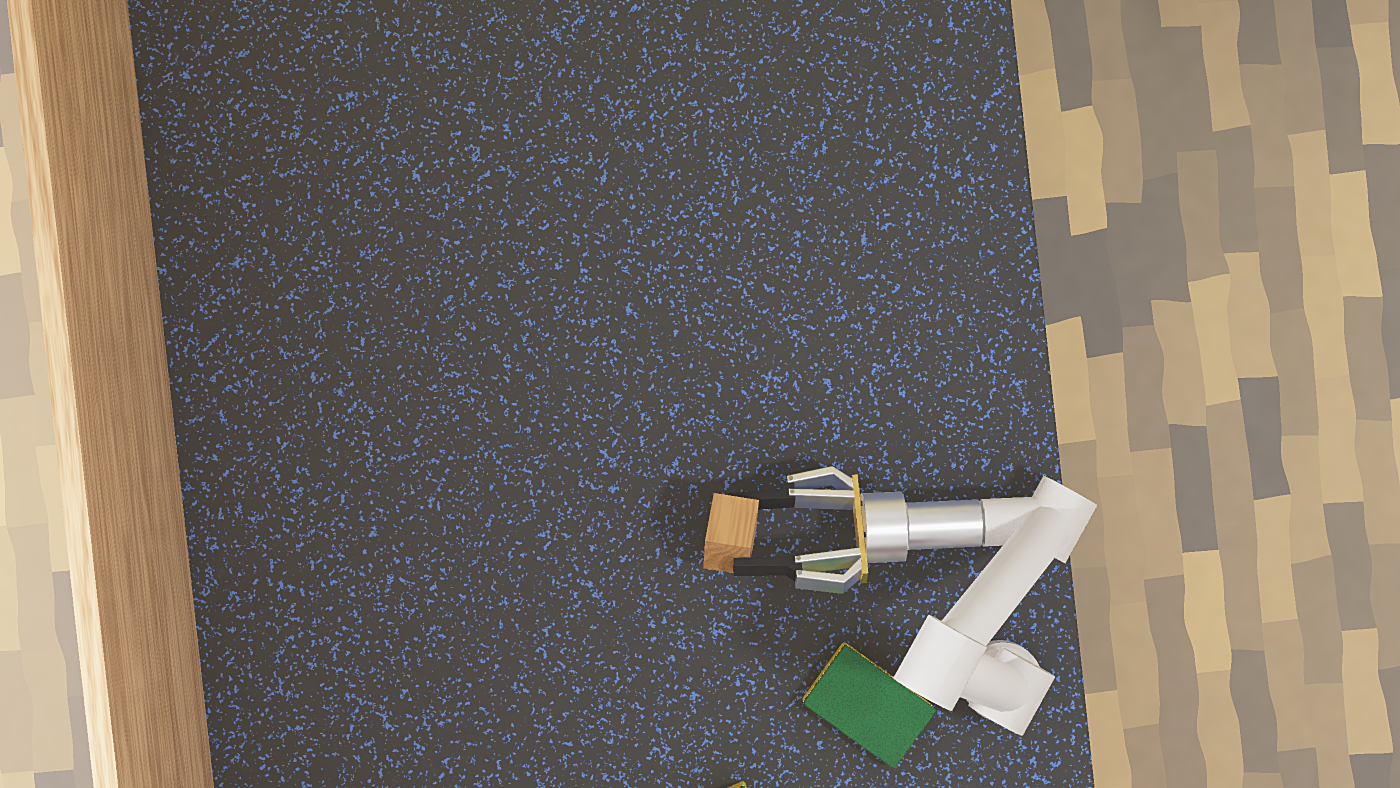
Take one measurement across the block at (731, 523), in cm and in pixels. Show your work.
True size ~ 7.3 cm
Opposite edges: (724, 571), (736, 497)
Size in pixels = sqrt((736 - 724)**2 + (571 - 497)**2) = 75 px
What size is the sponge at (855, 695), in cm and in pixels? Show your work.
True size ~ 11.1 cm
Opposite edges: (822, 672), (915, 738)
Size in pixels = sqrt((915 - 822)**2 + (738 - 672)**2) = 114 px
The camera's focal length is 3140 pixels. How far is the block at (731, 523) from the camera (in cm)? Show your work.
Distance = focal length * true size / size in pixels = 3140 * 7.3 / 75 = 305.6 cm
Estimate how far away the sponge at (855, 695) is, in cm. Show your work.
Distance = focal length * true size / size in pixels = 3140 * 11.1 / 114 = 305.7 cm
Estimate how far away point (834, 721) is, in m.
3.047
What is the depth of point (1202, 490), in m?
3.697
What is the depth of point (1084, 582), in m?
3.698
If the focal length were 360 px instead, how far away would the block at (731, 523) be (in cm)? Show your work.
Distance = focal length * true size / size in pixels = 360 * 7.3 / 75 = 35.0 cm
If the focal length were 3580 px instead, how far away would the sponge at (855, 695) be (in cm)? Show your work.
Distance = focal length * true size / size in pixels = 3580 * 11.1 / 114 = 348.6 cm
